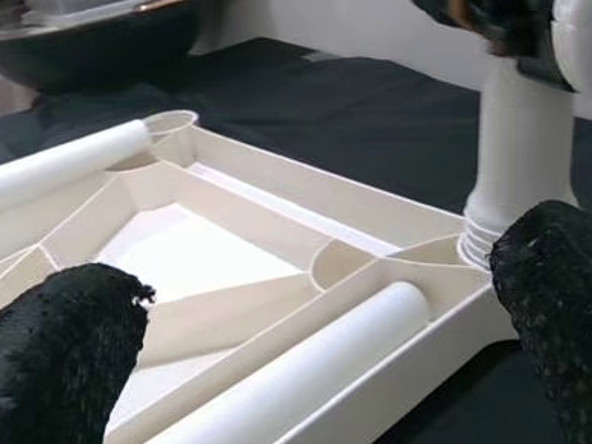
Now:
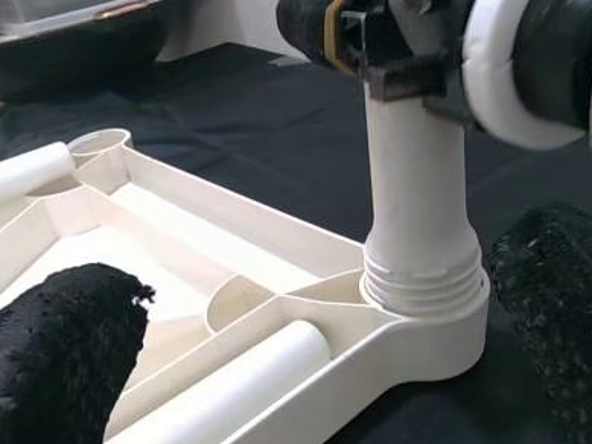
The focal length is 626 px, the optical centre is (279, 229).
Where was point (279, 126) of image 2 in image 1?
[316, 118]
